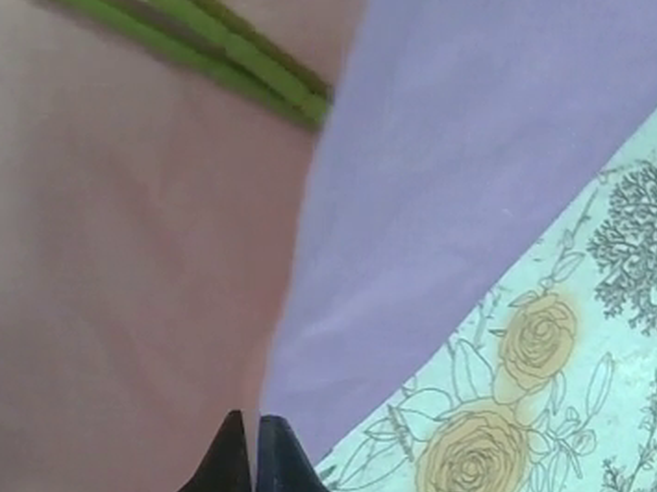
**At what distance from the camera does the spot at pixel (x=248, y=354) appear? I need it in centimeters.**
19.3

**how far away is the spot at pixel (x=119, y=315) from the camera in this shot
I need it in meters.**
0.177

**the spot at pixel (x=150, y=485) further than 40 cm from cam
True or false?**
False.

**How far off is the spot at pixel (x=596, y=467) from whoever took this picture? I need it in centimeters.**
25.2

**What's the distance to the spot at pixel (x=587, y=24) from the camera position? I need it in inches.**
8.6

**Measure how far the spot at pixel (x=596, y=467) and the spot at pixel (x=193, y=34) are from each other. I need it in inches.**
7.1

